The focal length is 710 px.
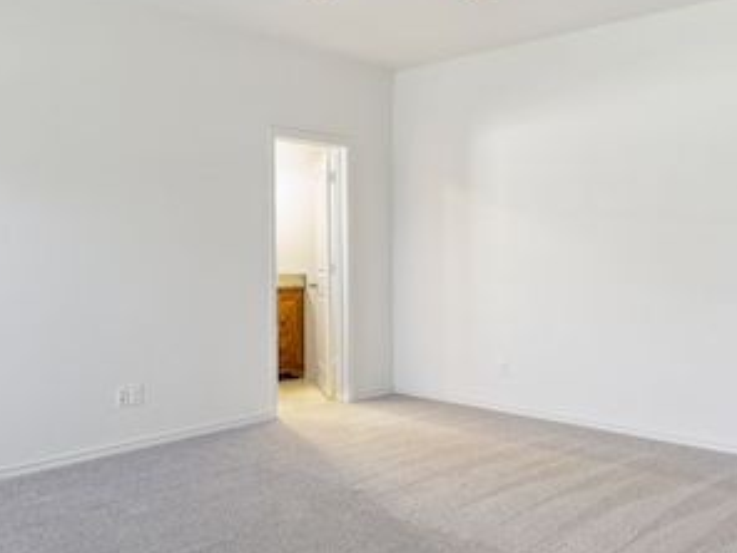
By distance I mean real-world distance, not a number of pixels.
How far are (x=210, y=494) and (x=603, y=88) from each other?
3.62 meters

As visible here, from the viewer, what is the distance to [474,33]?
4993 millimetres

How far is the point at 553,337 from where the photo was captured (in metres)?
5.25

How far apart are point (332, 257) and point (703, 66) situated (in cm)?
282

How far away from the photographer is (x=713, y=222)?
4615 millimetres

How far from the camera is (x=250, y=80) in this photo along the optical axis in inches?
190

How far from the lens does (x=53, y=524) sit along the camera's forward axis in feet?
9.96

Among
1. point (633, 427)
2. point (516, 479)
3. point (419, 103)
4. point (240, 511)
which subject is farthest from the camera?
point (419, 103)

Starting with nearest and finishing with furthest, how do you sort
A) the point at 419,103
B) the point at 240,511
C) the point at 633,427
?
the point at 240,511 < the point at 633,427 < the point at 419,103

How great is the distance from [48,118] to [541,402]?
3.80 m

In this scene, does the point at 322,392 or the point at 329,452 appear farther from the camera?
the point at 322,392

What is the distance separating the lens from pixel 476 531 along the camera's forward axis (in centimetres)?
316

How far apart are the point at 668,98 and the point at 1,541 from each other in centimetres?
448

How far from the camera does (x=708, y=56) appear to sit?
458cm

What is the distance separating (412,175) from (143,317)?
2.64 meters

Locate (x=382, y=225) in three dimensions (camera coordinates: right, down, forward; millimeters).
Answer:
(77, -427, 5966)

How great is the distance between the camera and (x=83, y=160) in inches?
153

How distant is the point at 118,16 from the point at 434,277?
309cm

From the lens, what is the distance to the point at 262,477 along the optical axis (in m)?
3.79

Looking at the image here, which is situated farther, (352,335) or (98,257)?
(352,335)

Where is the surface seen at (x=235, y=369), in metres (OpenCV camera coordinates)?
(-0.93, 0.63, 4.81)

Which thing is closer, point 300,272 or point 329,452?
point 329,452

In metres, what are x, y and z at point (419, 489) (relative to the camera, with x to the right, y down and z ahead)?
(0.23, 1.07, 3.68)
